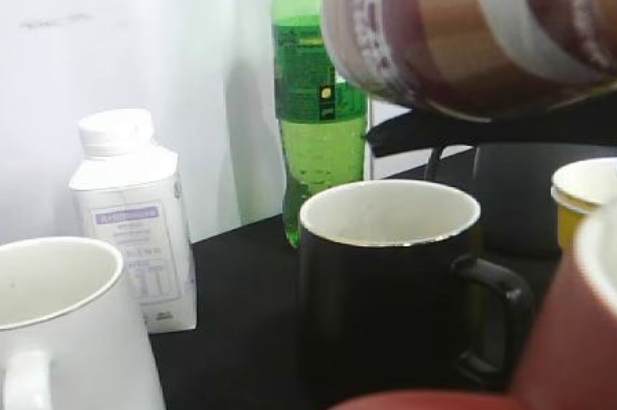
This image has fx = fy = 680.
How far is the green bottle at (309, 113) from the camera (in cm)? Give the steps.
Physical size ≈ 5.9 cm
Endpoints: (276, 115), (366, 110)
Apparent size = √((366 − 276)² + (115 − 110)²) = 90 px
Depth = focal length × physical size / apparent size = 680 × 5.9 / 90 = 44.6 cm
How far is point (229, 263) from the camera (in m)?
0.46
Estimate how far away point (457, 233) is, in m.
0.28
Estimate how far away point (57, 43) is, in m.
0.41
